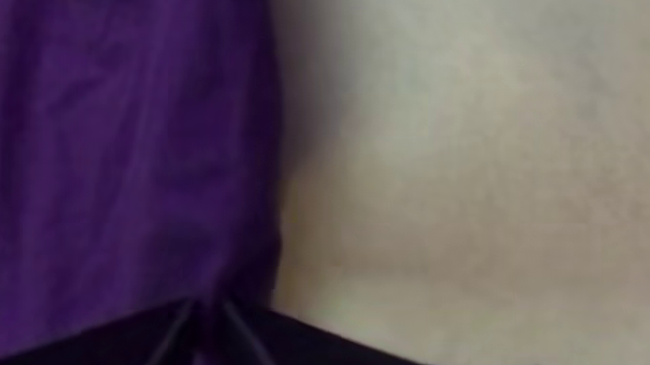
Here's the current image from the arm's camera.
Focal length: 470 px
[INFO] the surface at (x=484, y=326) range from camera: 12 cm.
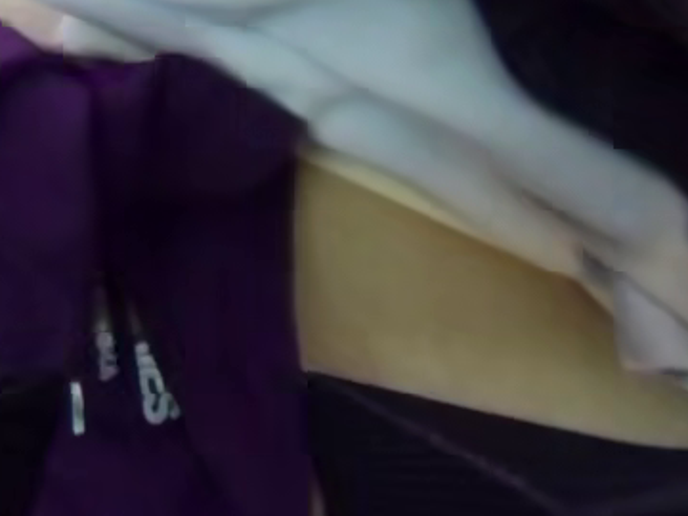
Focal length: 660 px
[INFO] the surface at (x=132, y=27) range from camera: 12 cm.
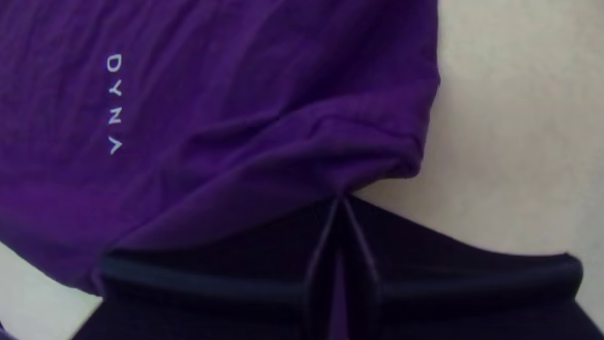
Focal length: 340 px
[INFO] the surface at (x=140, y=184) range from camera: 17 cm.
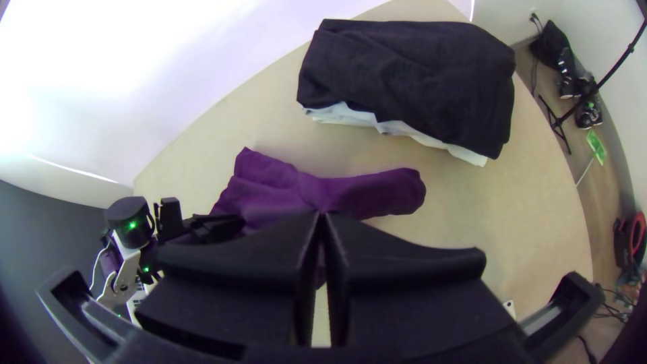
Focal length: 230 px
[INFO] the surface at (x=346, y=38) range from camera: 32 cm.
